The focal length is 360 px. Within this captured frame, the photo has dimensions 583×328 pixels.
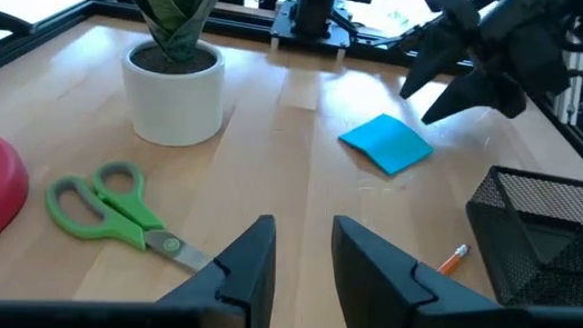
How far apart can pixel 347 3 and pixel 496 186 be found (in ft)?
2.095

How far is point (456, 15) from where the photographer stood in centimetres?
33.7

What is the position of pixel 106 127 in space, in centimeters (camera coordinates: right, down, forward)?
(-19.0, -3.8, 35.9)

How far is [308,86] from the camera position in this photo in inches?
19.61

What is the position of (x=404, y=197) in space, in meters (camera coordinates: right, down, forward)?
(0.106, 0.032, 0.345)

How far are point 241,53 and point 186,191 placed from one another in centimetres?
31.2

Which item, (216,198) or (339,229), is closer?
(339,229)

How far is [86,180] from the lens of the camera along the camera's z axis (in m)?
0.297

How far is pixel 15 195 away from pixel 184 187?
12.6 centimetres

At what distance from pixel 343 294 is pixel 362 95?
438mm

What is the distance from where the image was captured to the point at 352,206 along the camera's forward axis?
32.6 centimetres

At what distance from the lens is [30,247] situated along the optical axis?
9.42 inches

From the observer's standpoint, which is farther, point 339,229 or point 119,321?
point 339,229

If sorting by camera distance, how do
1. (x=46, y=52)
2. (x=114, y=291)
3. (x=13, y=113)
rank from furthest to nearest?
(x=46, y=52) > (x=13, y=113) > (x=114, y=291)

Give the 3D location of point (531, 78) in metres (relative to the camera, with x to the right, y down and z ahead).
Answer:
(0.221, -0.079, 0.345)

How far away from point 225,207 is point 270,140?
0.360 feet

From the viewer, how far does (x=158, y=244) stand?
0.826 ft

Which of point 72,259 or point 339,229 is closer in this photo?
point 339,229

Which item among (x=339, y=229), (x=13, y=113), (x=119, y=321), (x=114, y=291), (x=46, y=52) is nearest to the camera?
(x=119, y=321)

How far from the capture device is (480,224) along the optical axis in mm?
317

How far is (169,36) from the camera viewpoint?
30.4 cm

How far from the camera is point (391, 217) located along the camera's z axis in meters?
0.322

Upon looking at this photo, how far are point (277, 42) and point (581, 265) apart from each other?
0.479 metres
